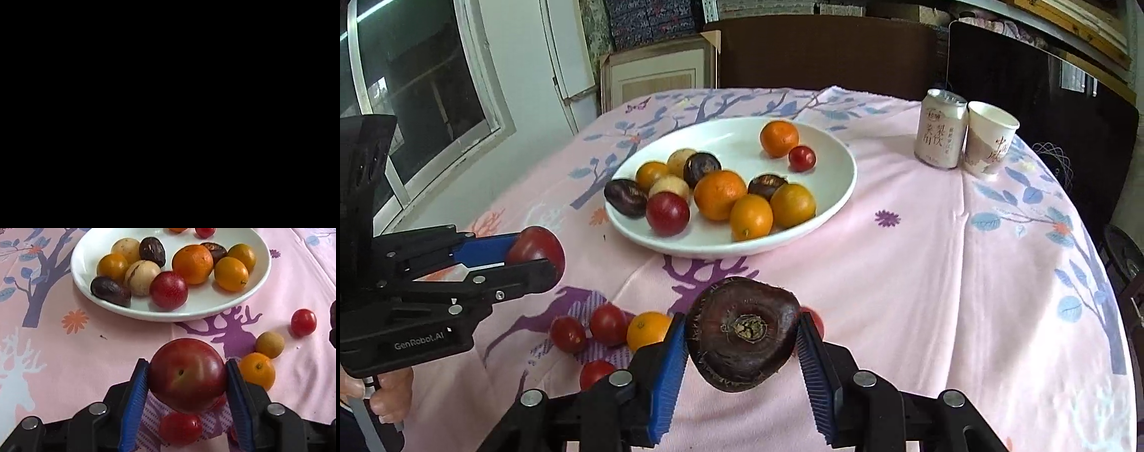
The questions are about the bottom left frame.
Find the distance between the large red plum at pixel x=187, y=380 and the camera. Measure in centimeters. Approx. 10.3 cm
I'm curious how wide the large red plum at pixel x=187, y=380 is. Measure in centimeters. Approx. 3.8 cm
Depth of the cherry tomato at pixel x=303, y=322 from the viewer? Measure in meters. Approx. 0.224 m
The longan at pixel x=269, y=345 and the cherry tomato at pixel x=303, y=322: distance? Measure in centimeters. Approx. 5.5 cm
